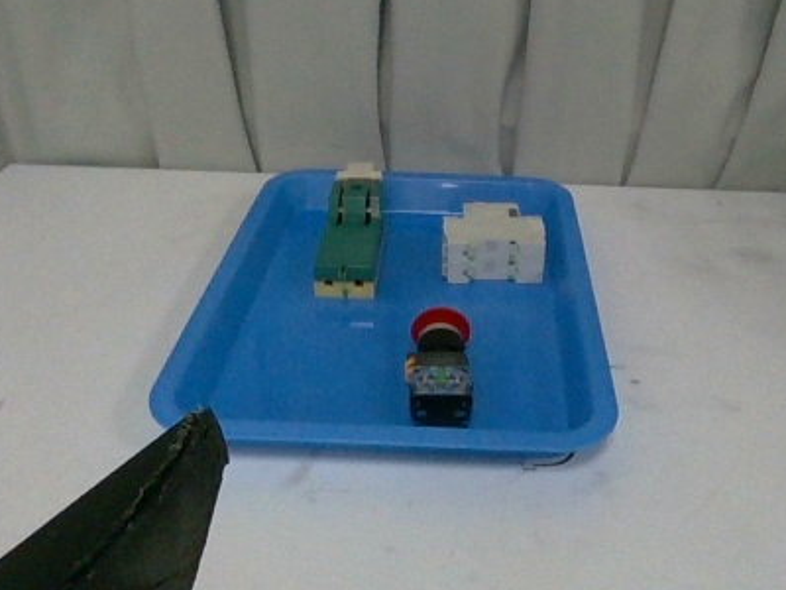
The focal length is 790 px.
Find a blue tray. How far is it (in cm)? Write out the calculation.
Location: (283, 364)
Edge pixels: (201, 301), (599, 324)
Size in pixels = sqrt((599 - 201)**2 + (324 - 301)**2) = 399 px
True size ~ 26.1 cm
Distance = focal length * true size / size in pixels = 790 * 26.1 / 399 = 51.7 cm
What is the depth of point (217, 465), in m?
0.099
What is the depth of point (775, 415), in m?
0.482
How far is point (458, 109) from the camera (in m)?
0.692
